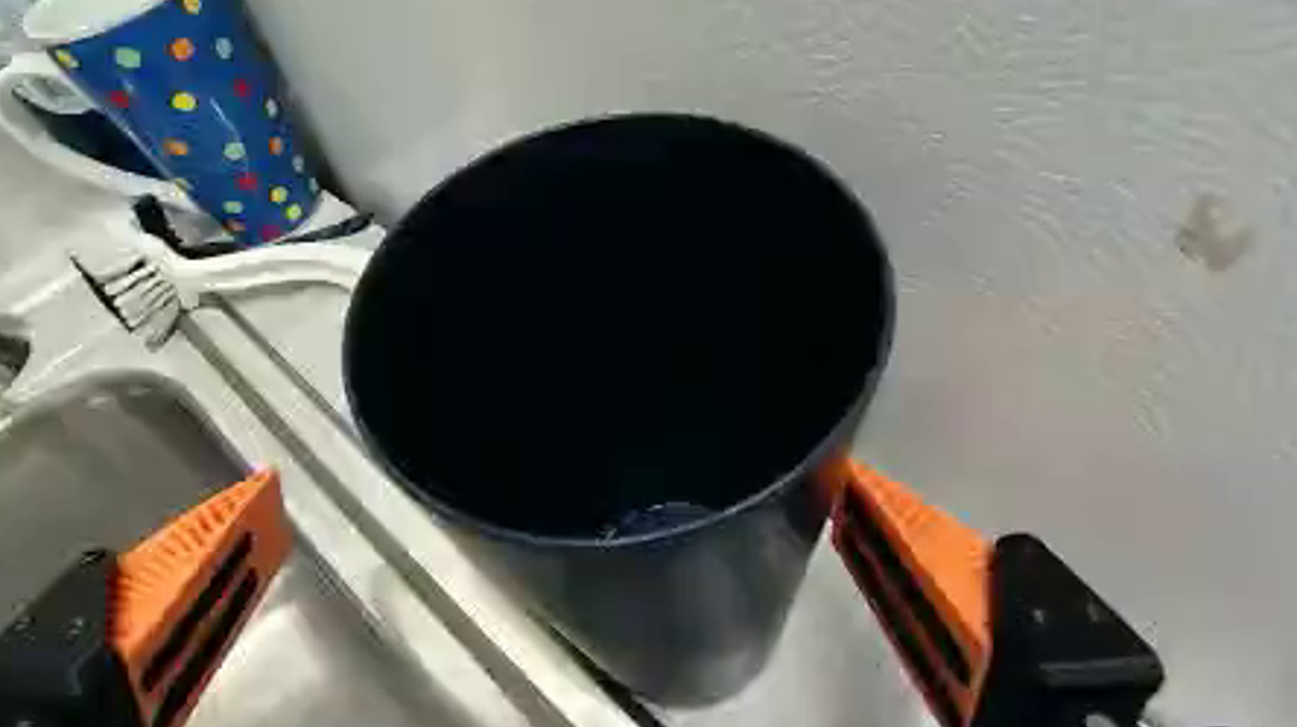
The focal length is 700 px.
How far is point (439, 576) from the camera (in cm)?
26.3
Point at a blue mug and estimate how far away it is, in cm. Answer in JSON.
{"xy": [138, 30], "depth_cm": 29.9}
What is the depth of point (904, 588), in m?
0.141
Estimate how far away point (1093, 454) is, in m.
0.143
